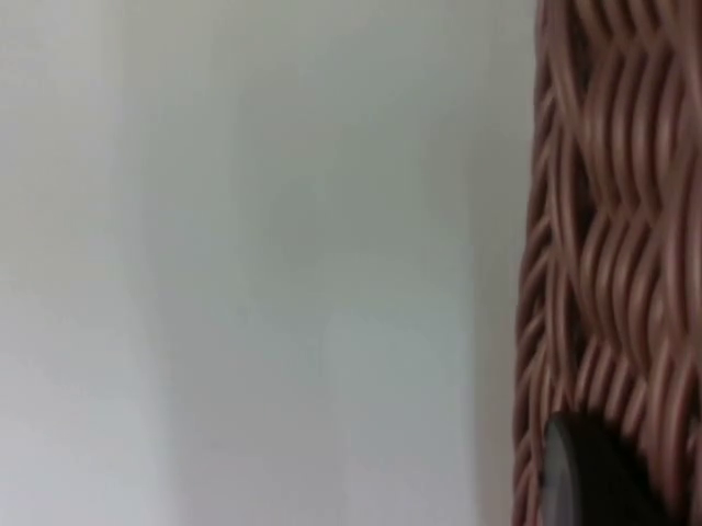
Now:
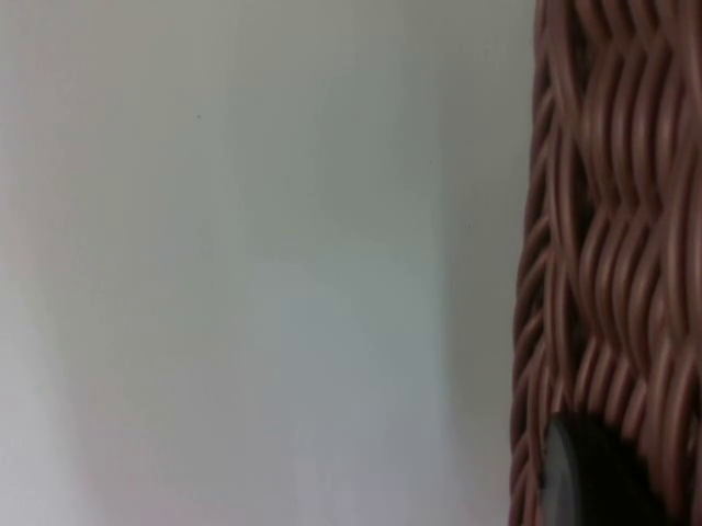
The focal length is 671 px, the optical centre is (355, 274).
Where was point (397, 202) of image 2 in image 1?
[448, 499]
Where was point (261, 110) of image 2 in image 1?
[286, 427]
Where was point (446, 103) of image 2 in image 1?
[502, 381]
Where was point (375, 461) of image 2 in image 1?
out of view
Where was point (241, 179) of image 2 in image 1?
[264, 507]
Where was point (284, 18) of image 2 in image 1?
[311, 324]
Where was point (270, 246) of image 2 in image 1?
out of view
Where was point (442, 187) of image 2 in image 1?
[500, 474]
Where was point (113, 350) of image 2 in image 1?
out of view
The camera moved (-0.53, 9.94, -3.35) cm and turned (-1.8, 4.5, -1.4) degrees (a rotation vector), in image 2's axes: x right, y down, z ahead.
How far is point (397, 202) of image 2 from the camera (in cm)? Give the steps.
Match in image 1: (448, 499)
Lens distortion: small
With the camera's turn undone = (448, 499) rotated by (1.8, -4.5, 1.4) degrees = (389, 476)
Parallax in y = 476 − 202 = 274 px
Pixels from centre = 476 − 274 = 202 px
Depth = (focal length × move down − pixels from centre × move ahead) / parallax = (671 × 9.94 − 202 × (-3.35)) / 274 = (6669.74 − (-676.7)) / 274 = 7346.44 / 274 = 26.8 cm
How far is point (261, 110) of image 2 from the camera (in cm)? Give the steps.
Match in image 1: (286, 427)
Lens distortion: small
With the camera's turn undone = (286, 427) rotated by (1.8, -4.5, 1.4) degrees = (229, 404)
Parallax in y = 404 − 110 = 294 px
Pixels from centre = 404 − 274 = 130 px
Depth = (focal length × move down − pixels from centre × move ahead) / parallax = (671 × 9.94 − 130 × (-3.35)) / 294 = (6669.74 − (-435.5)) / 294 = 7105.24 / 294 = 24.2 cm
